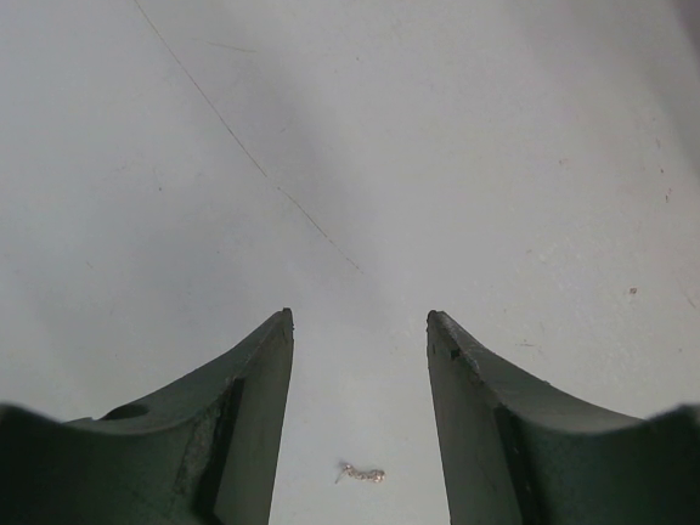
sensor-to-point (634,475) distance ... 41 mm.
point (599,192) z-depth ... 270 mm.
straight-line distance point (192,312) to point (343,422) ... 106 mm.
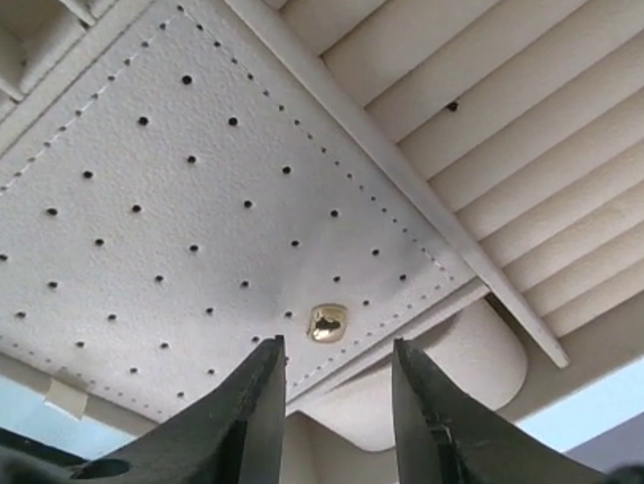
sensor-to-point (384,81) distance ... 129 mm.
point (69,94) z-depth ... 114 mm.
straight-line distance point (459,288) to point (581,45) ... 65 mm.
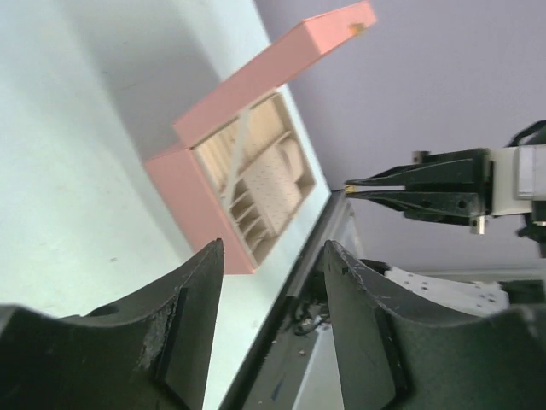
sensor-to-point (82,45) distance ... 347 mm.
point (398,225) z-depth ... 897 mm.
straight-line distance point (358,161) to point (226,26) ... 445 mm.
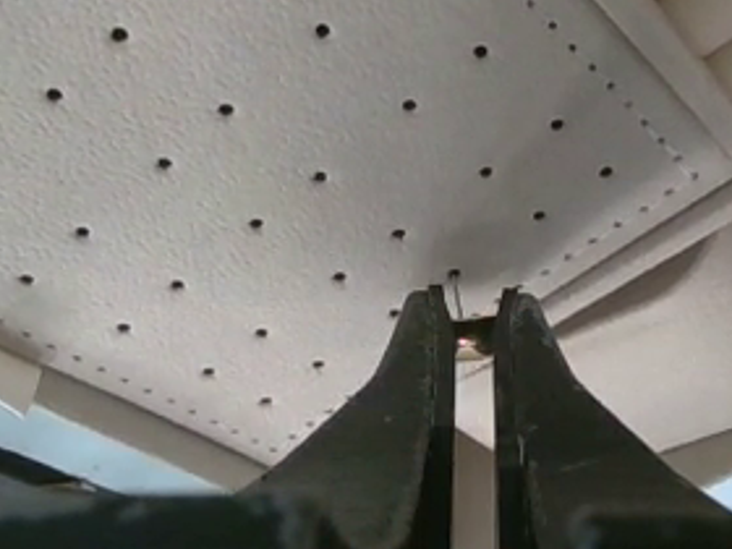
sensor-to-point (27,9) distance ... 117 mm.
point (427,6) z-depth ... 120 mm.
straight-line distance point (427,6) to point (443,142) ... 21 mm.
